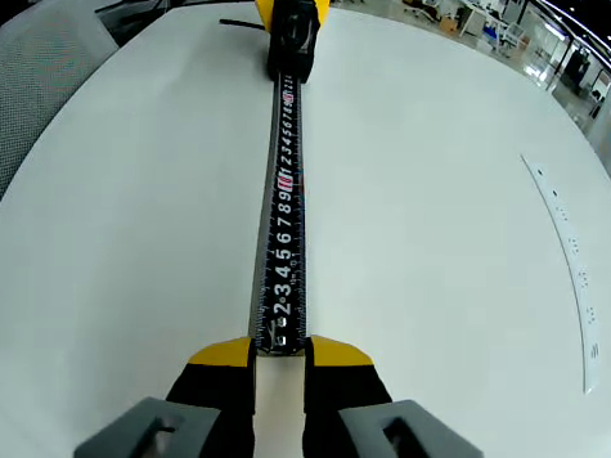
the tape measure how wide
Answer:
About 2.4 centimeters across.
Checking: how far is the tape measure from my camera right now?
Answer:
Around 11.9 centimeters.
